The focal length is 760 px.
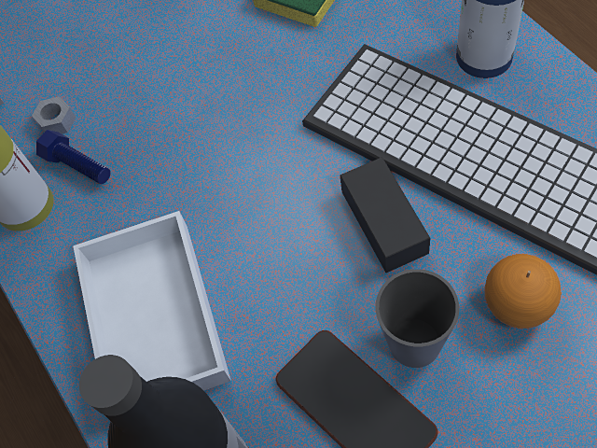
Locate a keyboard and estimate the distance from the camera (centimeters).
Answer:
[522,175], 78.0 centimeters

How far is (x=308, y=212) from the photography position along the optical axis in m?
0.809

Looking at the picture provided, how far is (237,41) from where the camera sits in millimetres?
935

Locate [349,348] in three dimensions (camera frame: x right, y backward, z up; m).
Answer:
(0.049, -0.724, -0.119)

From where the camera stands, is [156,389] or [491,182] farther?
[491,182]

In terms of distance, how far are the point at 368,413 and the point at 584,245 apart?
0.270 metres

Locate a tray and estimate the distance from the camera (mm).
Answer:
(151,302), 775 mm

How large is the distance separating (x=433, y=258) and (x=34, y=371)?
103.8 centimetres

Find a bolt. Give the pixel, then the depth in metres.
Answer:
(62,152), 0.852 metres

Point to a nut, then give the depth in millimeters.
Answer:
(51, 110), 904 millimeters

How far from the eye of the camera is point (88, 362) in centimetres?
75.6

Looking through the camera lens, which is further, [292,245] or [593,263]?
[292,245]

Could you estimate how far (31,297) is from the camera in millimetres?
798

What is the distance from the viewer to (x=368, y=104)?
33.34 inches

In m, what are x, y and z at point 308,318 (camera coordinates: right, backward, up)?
(0.010, -0.751, -0.094)

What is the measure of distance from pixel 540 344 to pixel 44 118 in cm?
60.6

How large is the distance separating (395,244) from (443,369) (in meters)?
0.128

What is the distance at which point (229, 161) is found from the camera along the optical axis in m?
0.851

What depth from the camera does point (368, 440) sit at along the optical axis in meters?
0.679

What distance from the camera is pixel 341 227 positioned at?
795 millimetres
